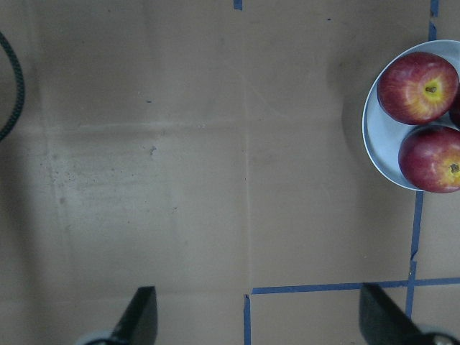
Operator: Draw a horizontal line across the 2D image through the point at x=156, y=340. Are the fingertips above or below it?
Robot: above
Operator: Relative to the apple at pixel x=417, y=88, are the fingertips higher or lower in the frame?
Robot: lower
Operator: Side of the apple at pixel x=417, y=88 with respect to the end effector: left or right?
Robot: right
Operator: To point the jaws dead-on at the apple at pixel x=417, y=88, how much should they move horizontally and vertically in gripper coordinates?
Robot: right by 0.180 metres, then up by 0.127 metres
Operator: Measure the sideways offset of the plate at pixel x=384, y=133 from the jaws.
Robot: right by 0.177 metres
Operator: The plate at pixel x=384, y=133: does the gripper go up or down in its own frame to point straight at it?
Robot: up
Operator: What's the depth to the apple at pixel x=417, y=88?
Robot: 0.346 metres
